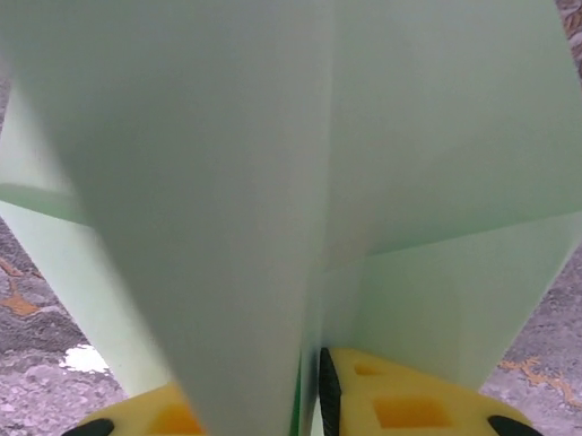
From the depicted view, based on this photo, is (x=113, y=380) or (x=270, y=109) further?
(x=113, y=380)

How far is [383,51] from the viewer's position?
0.08 m

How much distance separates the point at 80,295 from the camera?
9.2cm

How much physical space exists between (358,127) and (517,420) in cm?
5.2

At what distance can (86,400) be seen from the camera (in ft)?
0.33

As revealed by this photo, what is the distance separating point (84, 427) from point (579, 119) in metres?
0.10

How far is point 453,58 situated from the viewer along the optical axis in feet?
0.26

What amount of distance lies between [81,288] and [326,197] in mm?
54

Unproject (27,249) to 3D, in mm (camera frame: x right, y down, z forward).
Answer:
(-53, 6, 89)

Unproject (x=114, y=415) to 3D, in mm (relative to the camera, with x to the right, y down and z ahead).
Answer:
(-26, 29, 67)

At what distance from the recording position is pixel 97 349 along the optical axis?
0.315 ft

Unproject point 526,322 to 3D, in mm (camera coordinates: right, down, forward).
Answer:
(48, 21, 89)

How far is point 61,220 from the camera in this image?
0.09 metres

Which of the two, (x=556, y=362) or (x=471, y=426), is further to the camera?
(x=556, y=362)

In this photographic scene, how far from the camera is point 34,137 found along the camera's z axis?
0.08 meters

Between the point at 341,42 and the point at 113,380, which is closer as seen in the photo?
the point at 341,42

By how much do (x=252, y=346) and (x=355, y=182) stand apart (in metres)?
0.04

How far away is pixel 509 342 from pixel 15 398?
10.9 cm

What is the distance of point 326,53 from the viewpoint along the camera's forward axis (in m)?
0.08

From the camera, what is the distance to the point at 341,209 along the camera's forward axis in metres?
0.08

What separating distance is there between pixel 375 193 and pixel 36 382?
0.09m
